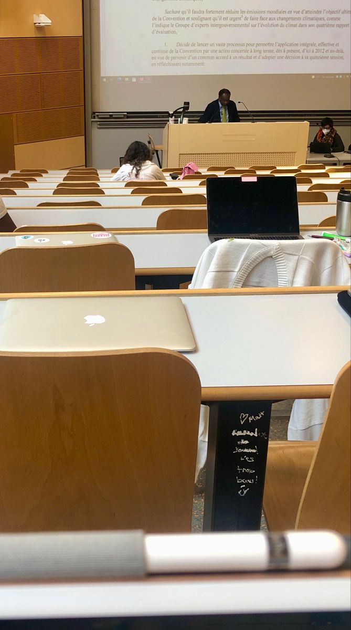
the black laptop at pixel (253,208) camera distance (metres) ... 3.02
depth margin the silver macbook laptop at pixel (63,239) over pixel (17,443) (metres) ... 0.95
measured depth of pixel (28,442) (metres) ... 1.85
